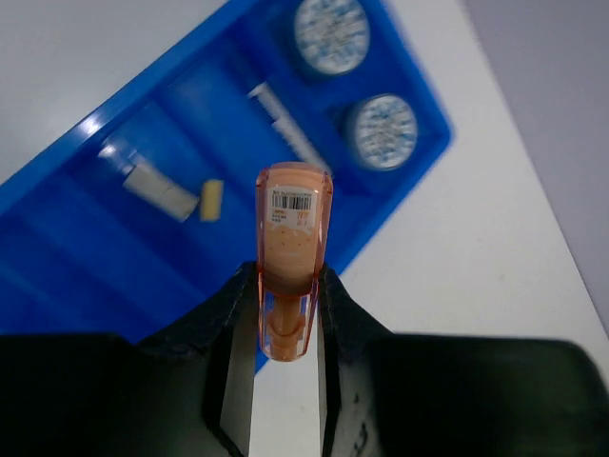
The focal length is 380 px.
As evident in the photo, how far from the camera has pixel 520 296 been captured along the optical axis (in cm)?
56.1

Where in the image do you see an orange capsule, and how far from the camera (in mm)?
(290, 249), 130 mm

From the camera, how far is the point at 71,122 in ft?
0.903

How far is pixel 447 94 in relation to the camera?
44.4 cm

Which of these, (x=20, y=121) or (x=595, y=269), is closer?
(x=20, y=121)

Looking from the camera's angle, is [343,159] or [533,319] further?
[533,319]

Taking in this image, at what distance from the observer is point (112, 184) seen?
0.947ft

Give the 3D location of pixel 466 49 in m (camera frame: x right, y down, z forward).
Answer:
(0.197, -0.221, 0.450)

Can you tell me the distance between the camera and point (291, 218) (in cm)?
12.5

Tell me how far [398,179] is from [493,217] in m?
0.255

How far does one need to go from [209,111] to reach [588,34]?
38.1cm

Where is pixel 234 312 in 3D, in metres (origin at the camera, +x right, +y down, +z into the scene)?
(-0.018, 0.020, 0.094)

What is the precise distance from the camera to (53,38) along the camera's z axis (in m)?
0.265

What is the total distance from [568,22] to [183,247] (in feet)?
1.435

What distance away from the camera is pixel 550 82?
432 millimetres

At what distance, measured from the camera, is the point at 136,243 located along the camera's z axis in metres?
0.302

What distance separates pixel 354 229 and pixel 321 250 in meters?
0.184

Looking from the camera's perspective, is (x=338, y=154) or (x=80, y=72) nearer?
(x=80, y=72)
